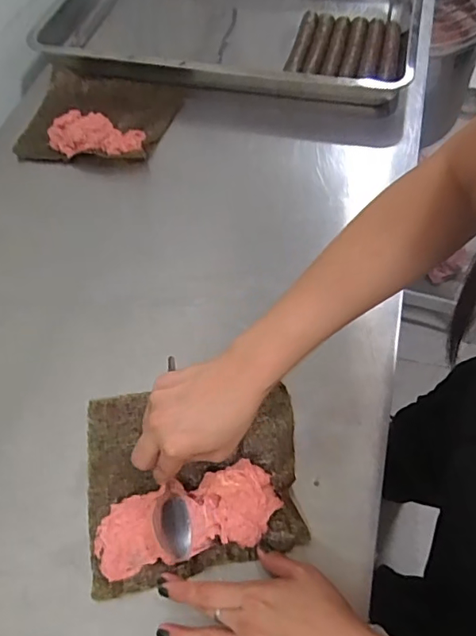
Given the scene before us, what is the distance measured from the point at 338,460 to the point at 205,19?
0.942 metres

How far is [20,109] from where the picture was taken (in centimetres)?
84.2

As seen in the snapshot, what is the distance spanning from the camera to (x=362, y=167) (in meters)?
0.691

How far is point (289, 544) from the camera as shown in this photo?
0.422 m

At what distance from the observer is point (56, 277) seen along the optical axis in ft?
2.064

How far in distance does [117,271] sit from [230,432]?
12.76 inches

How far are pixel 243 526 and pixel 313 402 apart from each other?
0.465 ft

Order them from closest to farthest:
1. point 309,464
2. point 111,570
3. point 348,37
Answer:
point 111,570 < point 309,464 < point 348,37

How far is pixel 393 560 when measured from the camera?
1.061 m

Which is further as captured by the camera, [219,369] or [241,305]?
[241,305]

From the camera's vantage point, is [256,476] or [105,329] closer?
[256,476]

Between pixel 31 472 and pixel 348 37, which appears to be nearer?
pixel 31 472

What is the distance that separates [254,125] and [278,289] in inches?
12.32

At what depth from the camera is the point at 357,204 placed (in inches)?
25.98

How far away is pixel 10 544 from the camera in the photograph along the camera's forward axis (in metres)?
0.450

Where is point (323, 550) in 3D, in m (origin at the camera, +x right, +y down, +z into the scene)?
(0.075, 0.205, 0.420)

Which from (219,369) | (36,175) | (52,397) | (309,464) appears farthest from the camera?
(36,175)

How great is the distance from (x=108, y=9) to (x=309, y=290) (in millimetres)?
919

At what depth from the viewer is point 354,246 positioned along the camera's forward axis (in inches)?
14.66

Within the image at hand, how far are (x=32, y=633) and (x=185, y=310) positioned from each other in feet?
1.107

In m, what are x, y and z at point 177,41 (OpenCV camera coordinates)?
(-0.119, -0.554, 1.083)

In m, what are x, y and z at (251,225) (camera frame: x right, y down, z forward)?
(0.019, -0.117, 0.657)

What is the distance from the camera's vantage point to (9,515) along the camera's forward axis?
465 mm
